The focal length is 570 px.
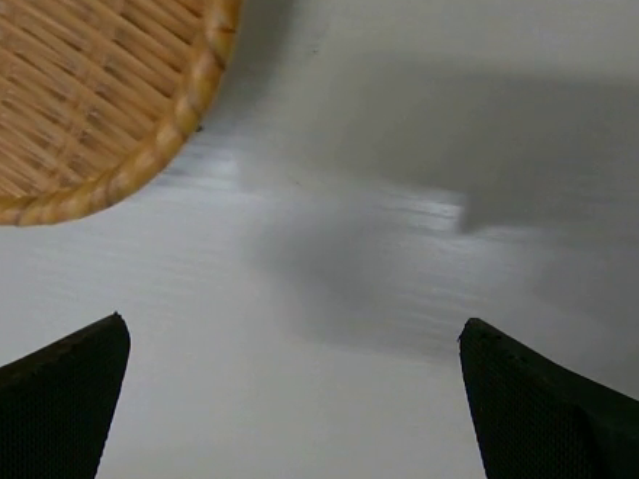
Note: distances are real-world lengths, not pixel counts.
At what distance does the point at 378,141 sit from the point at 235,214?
2.09 inches

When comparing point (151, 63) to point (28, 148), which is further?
point (28, 148)

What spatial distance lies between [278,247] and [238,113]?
0.151 ft

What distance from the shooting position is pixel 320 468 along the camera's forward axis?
242mm

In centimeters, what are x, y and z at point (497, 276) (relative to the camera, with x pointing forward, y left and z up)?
(18.0, -5.6, -1.2)

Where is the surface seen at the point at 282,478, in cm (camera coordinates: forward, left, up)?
(25.1, 1.7, -10.7)

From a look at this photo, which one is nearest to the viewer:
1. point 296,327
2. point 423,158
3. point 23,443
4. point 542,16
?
point 23,443

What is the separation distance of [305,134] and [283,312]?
0.222ft

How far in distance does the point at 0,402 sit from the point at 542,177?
0.141 meters

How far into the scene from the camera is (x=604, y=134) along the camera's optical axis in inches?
5.99

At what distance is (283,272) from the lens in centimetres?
19.5

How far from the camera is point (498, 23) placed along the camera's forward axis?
14.4 centimetres

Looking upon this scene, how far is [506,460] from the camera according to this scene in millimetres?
112

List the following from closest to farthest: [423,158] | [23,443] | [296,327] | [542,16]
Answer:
[23,443] < [542,16] < [423,158] < [296,327]

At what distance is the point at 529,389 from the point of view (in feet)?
0.330

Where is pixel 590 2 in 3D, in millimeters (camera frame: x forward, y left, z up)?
(138, -65, 57)

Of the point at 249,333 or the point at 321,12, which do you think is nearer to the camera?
the point at 321,12

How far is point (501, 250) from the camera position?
0.175 m

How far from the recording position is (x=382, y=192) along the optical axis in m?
0.173

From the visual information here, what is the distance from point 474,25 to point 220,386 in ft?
0.532

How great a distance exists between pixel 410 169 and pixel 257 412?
12.4 cm

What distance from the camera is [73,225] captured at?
202 millimetres

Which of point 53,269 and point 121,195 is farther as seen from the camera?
point 53,269
